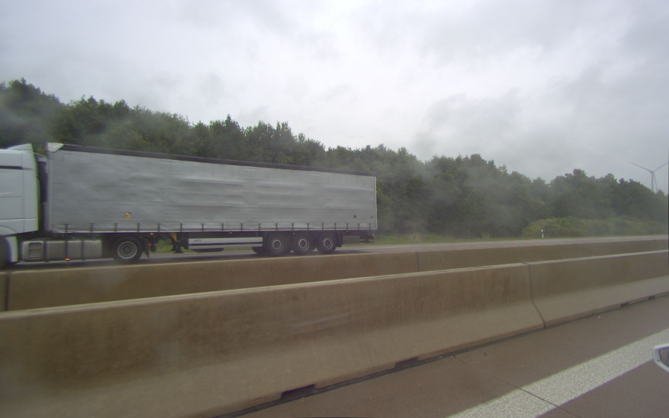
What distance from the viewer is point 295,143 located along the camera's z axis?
5277cm

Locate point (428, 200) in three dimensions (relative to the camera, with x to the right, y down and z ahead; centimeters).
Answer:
(1743, -201, 6581)

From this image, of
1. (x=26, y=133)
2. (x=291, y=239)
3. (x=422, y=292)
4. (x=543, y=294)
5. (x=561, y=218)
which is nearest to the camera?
(x=422, y=292)

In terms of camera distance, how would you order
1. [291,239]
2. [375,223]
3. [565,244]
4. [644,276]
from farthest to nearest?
[375,223] > [291,239] > [565,244] > [644,276]

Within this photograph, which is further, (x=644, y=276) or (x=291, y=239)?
(x=291, y=239)

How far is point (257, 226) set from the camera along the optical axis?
49.5ft

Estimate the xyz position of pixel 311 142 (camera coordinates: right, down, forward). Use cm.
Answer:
(-503, -1288, 6672)

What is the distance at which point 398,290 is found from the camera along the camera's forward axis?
3.55 metres

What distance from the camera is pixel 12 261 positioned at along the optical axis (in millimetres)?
12704

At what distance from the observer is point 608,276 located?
597 centimetres

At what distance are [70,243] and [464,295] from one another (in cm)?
1303

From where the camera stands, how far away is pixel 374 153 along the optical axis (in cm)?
7017

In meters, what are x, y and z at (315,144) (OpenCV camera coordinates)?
(-4.19, -12.32, 65.91)

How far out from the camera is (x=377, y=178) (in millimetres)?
18851

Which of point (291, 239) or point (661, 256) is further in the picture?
point (291, 239)

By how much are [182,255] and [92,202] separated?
9.81 meters

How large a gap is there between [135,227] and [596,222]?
6233 centimetres

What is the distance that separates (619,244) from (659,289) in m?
5.66

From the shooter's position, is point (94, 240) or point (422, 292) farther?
point (94, 240)

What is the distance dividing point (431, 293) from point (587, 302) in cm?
333

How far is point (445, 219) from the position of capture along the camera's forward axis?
205 ft

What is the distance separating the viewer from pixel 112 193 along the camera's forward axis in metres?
12.3

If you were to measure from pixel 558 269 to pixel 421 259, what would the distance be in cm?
237
